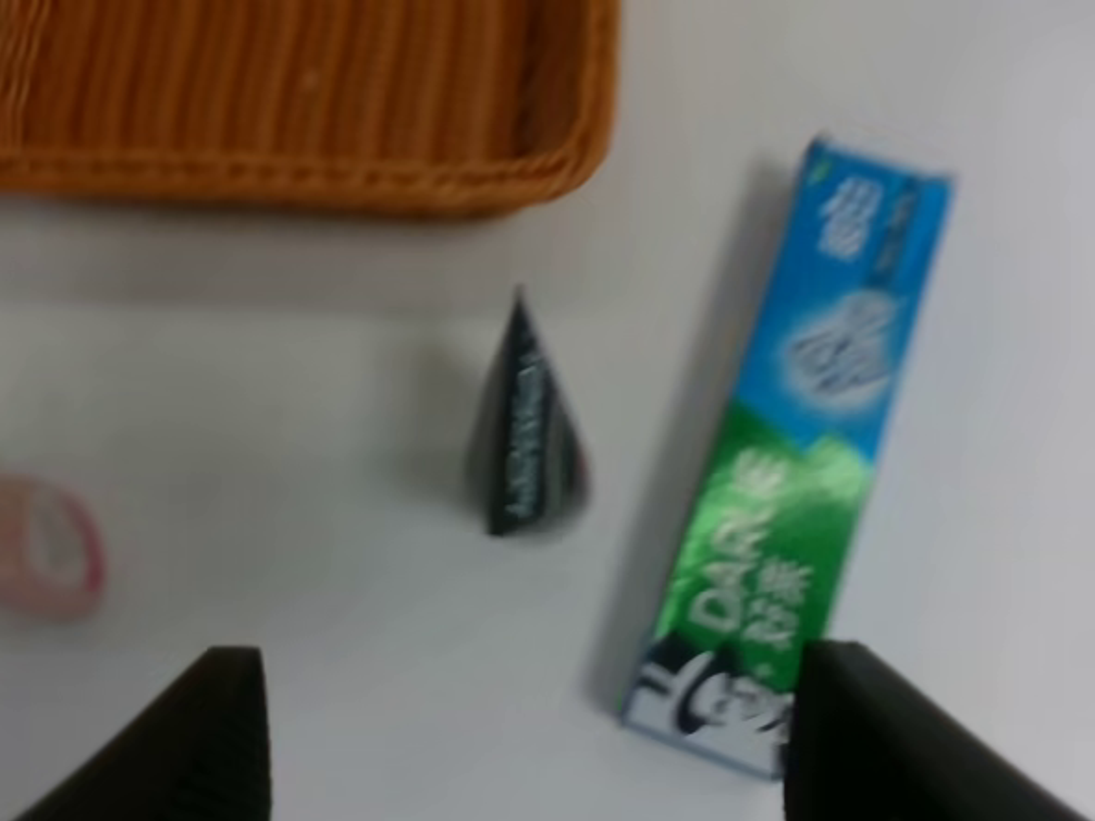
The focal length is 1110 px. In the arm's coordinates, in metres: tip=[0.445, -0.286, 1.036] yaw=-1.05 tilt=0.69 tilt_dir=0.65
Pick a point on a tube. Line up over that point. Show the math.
Tube: pixel (529, 431)
Where the gripper would land: (600, 770)
Error right in the picture ≈ -0.016 m
Error up in the picture ≈ 0.099 m
Picture right, in the arm's axes = (cos(yaw), sin(yaw)) = (cos(-1.05), sin(-1.05)) = (0.498, -0.867)
Picture up, in the arm's axes = (-sin(yaw), cos(yaw)) = (0.867, 0.498)
Move = error right × picture right + error up × picture up = -0.016 × (0.498, -0.867) + 0.099 × (0.867, 0.498) = (0.078, 0.063) m
Target = tip + move = (0.445, -0.286) + (0.078, 0.063) = (0.523, -0.223) m
Distance to move = √(0.078² + 0.063²) = 0.100 m
Lined up to begin with (within 0.02 m)? 0.100 ≥ 0.02, so no
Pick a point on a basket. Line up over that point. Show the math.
Basket: pixel (282, 176)
Where the gripper would land: (600, 770)
Error right in the picture ≈ -0.099 m
Error up in the picture ≈ 0.194 m
Picture right, in the arm's axes = (cos(yaw), sin(yaw)) = (cos(-1.05), sin(-1.05)) = (0.498, -0.867)
Picture up, in the arm's axes = (-sin(yaw), cos(yaw)) = (0.867, 0.498)
Move = error right × picture right + error up × picture up = -0.099 × (0.498, -0.867) + 0.194 × (0.867, 0.498) = (0.119, 0.182) m
Target = tip + move = (0.445, -0.286) + (0.119, 0.182) = (0.564, -0.104) m
Distance to move = √(0.119² + 0.182²) = 0.217 m
Lined up to begin with (within 0.02 m)? 0.217 ≥ 0.02, so no
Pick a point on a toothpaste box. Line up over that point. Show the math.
Toothpaste box: pixel (790, 452)
Where the gripper would land: (600, 770)
Error right in the picture ≈ 0.071 m
Error up in the picture ≈ 0.107 m
Picture right, in the arm's axes = (cos(yaw), sin(yaw)) = (cos(-1.05), sin(-1.05)) = (0.498, -0.867)
Picture up, in the arm's axes = (-sin(yaw), cos(yaw)) = (0.867, 0.498)
Move = error right × picture right + error up × picture up = 0.071 × (0.498, -0.867) + 0.107 × (0.867, 0.498) = (0.128, -0.008) m
Target = tip + move = (0.445, -0.286) + (0.128, -0.008) = (0.573, -0.294) m
Distance to move = √(0.128² + (-0.008)²) = 0.128 m
Lined up to begin with (within 0.02 m)? 0.128 ≥ 0.02, so no
